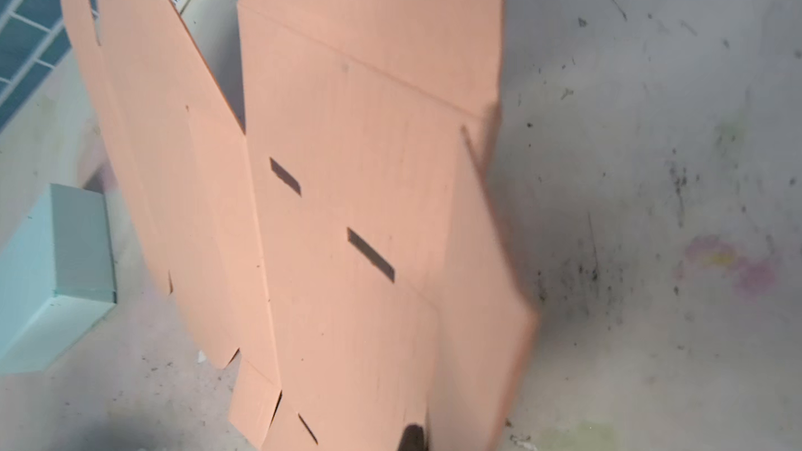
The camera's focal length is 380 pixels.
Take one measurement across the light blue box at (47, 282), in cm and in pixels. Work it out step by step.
Actual size ≈ 16.6 cm
Opposite edges: (47, 188), (48, 366)
Size in the image = √((48 - 47)² + (366 - 188)²) = 178 px
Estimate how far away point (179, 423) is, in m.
0.27
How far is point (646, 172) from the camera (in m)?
0.16
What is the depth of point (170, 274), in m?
0.27
